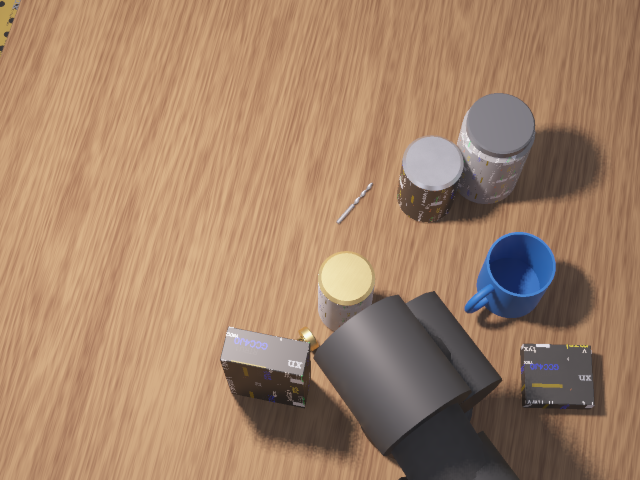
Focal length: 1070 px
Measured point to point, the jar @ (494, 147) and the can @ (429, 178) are 0.09 m apart.
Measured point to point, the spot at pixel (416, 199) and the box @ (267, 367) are 0.31 m apart.
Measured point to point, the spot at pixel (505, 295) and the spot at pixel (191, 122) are 0.48 m apart.
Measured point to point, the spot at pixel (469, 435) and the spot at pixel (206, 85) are 0.67 m apart.
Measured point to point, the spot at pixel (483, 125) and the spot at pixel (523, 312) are 0.24 m apart.
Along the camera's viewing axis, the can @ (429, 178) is 1.29 m out.
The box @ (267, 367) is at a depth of 1.15 m.
